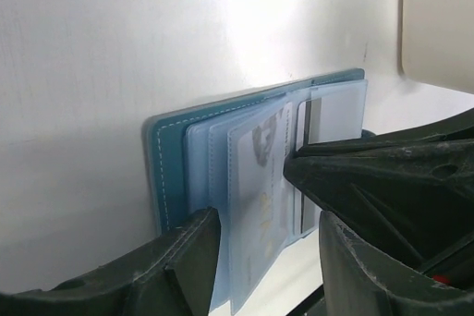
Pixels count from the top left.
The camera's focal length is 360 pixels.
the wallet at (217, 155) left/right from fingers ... 20 mm to the left
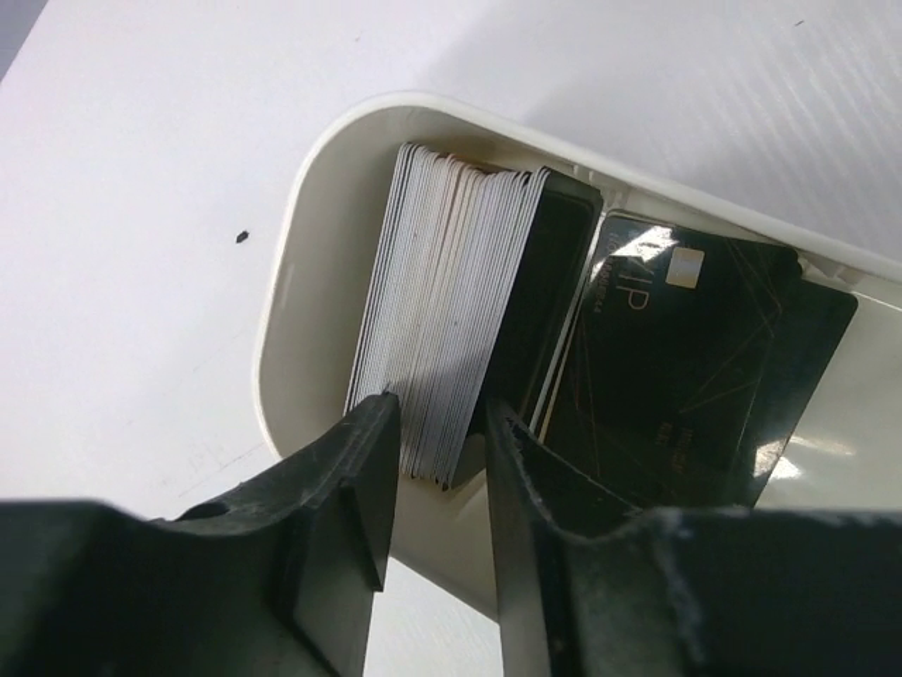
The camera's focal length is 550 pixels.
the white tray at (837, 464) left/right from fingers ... 115 mm to the right
